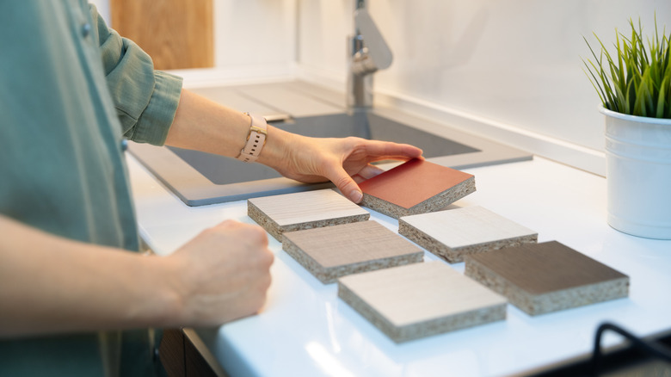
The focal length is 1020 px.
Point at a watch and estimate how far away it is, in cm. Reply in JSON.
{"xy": [254, 139], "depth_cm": 115.6}
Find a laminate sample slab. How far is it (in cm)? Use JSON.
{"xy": [546, 277], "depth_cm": 88.8}
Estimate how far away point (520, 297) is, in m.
0.871
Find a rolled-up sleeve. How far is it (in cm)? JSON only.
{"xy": [137, 86], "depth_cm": 109.3}
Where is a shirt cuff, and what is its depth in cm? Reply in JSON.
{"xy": [159, 109], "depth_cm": 111.0}
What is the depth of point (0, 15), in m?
0.832
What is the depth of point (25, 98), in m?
0.834
